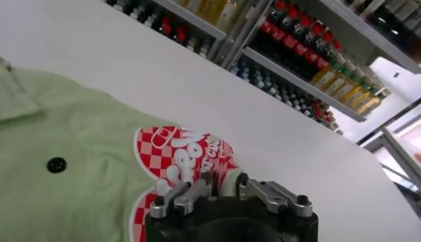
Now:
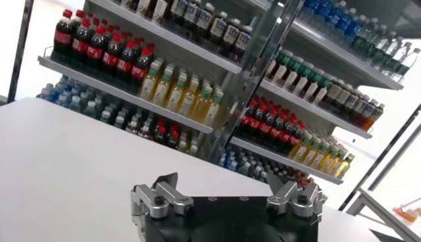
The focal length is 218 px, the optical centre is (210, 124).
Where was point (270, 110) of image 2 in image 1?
[301, 19]
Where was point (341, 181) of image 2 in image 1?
[364, 119]
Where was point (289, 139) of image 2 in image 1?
[316, 61]
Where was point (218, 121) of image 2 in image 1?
[233, 25]
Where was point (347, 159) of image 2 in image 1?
[380, 95]
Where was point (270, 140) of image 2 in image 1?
[293, 59]
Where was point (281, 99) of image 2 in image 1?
[320, 11]
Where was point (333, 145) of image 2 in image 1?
[369, 76]
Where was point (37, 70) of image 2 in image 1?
out of view
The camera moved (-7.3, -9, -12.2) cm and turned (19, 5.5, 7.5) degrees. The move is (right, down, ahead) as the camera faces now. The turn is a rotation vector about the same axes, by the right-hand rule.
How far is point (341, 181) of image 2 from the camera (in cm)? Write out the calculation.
Same point in image 1: (364, 119)
Lens distortion: small
With the camera's turn undone = (364, 119) rotated by (-19, -5.5, -7.5) degrees = (342, 173)
Parallax in y = 173 - 181 = -8 px, too small to triangulate
Depth ≈ 143.7 cm
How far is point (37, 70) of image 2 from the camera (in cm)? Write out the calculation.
Same point in image 1: out of view, so can't triangulate
Depth ≈ 142.2 cm
